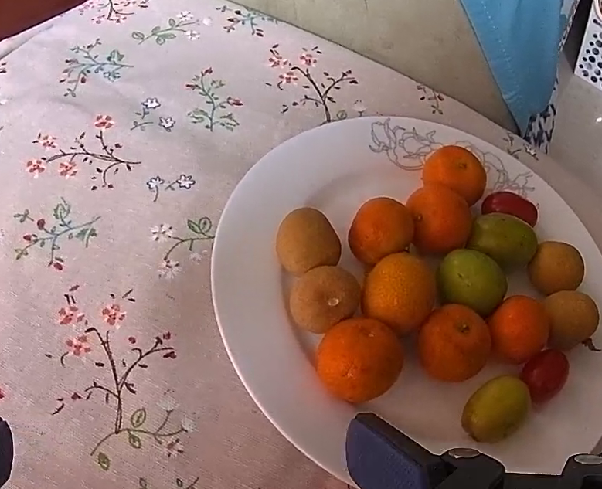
Need depth of the spot at (523,196) from the camera. Measure in cm.
Answer:
Roughly 29.9 centimetres.
depth of the spot at (455,212)
Measure in cm.
Answer:
25.8 centimetres.
I'm trying to figure out if the spot at (465,109) or the spot at (325,487) is closer to the camera. Which?
Answer:
Pretty sure it's the spot at (325,487).
Which is farther out, the spot at (597,484) or the spot at (383,324)?
Answer:
The spot at (383,324) is more distant.
how far away is the spot at (362,161) from the camera in this shot
Measure in cm.
Answer:
29.6 centimetres, roughly.
